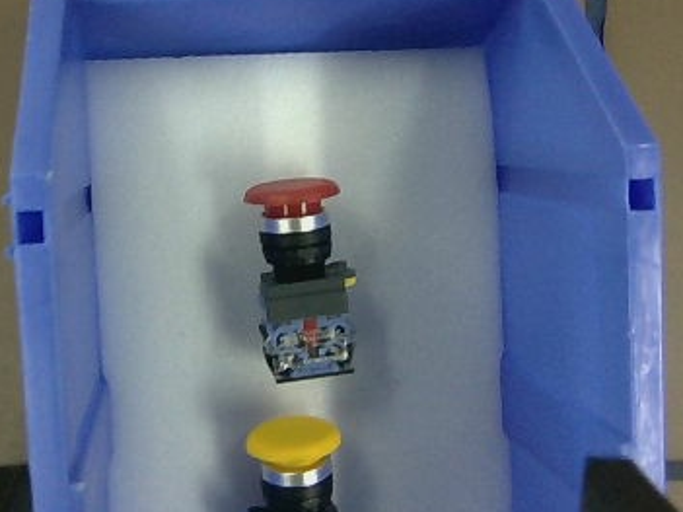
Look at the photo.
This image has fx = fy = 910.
The approach depth from the fingertips to the yellow button at [294, 444] is about 0.194 meters.
